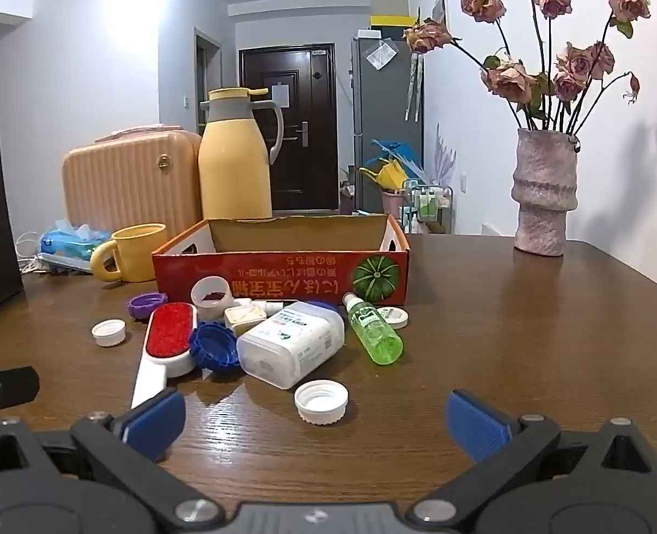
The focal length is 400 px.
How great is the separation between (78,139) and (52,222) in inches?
31.54

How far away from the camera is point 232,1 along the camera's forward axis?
4043 mm

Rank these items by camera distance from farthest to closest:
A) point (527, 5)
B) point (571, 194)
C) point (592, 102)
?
point (527, 5) → point (592, 102) → point (571, 194)

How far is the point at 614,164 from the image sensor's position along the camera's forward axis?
0.71m

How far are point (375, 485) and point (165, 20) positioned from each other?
11.340 feet

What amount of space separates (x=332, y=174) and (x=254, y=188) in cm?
430.2

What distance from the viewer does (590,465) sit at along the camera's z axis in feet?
0.20

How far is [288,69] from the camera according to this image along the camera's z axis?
181.03 inches

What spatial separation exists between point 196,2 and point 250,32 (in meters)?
1.32

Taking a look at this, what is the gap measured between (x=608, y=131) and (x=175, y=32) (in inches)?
130.44

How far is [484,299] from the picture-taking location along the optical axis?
522 mm

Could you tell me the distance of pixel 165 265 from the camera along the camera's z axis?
499 mm

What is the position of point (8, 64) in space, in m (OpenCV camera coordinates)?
(-2.924, -1.974, 2.530)

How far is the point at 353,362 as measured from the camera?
383 mm

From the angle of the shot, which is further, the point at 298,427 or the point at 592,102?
the point at 592,102

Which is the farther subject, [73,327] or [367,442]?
[73,327]

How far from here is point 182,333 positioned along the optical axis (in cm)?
38.0

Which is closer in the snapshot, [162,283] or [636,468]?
[636,468]

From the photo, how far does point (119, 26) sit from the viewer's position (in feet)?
8.14

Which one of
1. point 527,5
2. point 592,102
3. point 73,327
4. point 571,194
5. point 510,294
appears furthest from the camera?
point 527,5

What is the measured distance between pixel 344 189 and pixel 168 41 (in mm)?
2215

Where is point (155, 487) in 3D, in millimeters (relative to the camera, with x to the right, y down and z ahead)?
(-30, 37, 57)

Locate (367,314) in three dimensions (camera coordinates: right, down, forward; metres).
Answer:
(0.040, 0.048, 0.408)
